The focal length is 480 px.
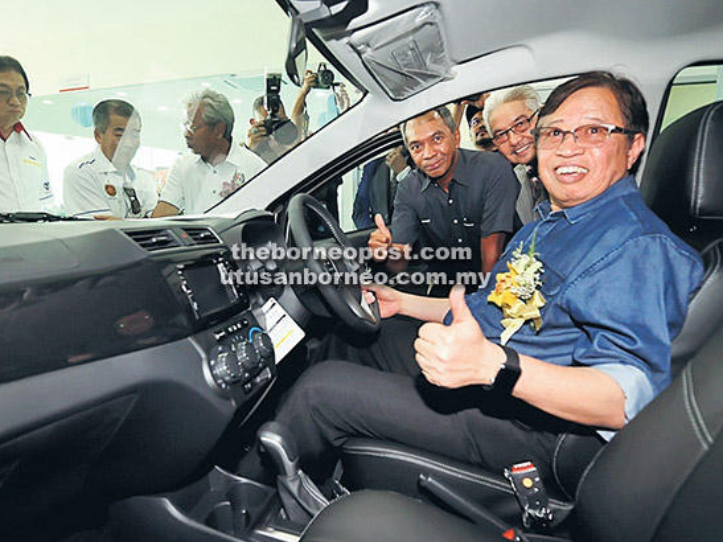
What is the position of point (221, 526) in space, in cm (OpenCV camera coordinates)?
(-39, 71, 134)

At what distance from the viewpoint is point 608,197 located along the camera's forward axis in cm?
116

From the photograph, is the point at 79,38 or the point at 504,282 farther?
the point at 79,38

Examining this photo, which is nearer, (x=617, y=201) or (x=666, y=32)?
(x=617, y=201)

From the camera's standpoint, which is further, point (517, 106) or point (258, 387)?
point (517, 106)

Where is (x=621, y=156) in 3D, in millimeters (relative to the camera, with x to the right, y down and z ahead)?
(656, -289, 1212)

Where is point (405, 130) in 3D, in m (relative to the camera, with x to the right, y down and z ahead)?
(0.20, -0.63, 2.15)

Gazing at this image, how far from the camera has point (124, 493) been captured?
122cm

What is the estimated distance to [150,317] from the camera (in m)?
1.07

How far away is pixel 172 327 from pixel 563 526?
1015 mm

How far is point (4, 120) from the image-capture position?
92.3 inches

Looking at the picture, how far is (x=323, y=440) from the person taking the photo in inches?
53.8

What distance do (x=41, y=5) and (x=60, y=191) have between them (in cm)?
335

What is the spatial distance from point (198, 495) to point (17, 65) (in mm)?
2152

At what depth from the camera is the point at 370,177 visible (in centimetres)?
250

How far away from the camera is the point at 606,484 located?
2.82ft

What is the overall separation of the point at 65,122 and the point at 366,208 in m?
1.97

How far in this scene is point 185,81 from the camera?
562 centimetres

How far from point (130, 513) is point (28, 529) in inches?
9.5

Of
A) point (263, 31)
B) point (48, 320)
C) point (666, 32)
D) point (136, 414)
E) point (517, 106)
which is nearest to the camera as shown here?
point (48, 320)

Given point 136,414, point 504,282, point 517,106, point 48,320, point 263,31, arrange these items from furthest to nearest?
point 263,31 → point 517,106 → point 504,282 → point 136,414 → point 48,320

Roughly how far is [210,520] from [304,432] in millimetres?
350

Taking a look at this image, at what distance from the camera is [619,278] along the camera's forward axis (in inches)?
39.6
